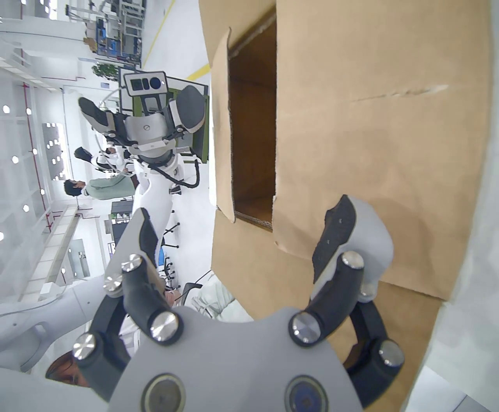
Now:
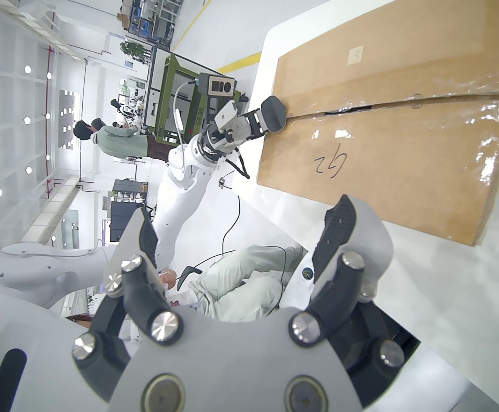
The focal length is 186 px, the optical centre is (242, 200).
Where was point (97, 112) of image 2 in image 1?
[83, 138]
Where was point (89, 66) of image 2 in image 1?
[66, 95]
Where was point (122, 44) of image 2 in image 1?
[94, 67]
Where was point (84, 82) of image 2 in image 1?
[64, 111]
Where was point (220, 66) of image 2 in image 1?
[190, 74]
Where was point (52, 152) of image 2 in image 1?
[46, 186]
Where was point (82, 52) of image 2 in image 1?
[56, 82]
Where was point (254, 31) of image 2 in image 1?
hidden
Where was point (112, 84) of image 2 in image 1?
hidden
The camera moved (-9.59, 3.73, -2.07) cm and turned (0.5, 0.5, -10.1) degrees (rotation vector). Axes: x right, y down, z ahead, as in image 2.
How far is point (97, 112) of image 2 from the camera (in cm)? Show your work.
In image 1: (83, 138)
Lens distortion: too large to triangulate
Depth ~ 544.4 cm
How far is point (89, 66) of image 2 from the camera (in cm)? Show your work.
In image 1: (66, 95)
Lens distortion: too large to triangulate
Depth ~ 502.3 cm
